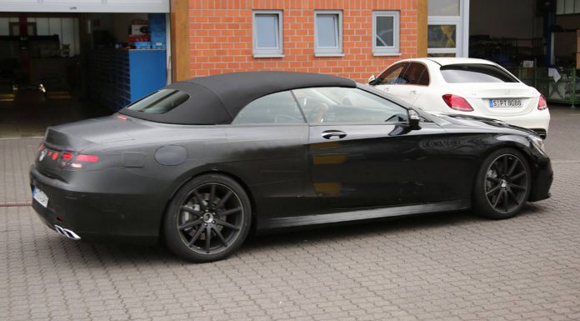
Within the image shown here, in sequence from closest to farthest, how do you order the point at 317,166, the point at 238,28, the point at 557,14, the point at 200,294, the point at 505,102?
the point at 200,294, the point at 317,166, the point at 505,102, the point at 238,28, the point at 557,14

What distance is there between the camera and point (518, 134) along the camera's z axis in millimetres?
7430

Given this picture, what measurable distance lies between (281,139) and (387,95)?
4.19 feet

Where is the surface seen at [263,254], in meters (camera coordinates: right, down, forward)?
(-0.21, 0.75, 6.34)

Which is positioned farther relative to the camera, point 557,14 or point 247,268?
point 557,14

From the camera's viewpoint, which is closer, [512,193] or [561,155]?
[512,193]

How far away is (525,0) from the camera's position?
2819cm

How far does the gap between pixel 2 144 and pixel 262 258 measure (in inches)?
335

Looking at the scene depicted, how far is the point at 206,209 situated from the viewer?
6020mm

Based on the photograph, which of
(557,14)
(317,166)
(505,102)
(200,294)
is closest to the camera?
(200,294)

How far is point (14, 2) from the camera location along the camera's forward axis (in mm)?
13992

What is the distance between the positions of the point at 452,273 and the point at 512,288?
0.50 metres

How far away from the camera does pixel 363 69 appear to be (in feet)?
52.0

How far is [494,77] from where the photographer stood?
38.1ft

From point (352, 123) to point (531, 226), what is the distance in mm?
1957

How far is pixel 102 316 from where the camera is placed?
489 cm

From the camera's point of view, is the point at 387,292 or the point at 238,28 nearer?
the point at 387,292

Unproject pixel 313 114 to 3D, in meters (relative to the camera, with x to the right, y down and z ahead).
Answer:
(0.20, -0.38, 6.62)

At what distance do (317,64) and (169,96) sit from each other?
29.4 ft

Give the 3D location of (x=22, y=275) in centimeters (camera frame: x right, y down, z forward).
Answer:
(-197, 85, 583)

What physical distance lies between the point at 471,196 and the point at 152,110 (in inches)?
118

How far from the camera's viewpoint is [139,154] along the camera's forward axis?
5809 mm

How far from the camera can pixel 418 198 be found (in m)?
6.96
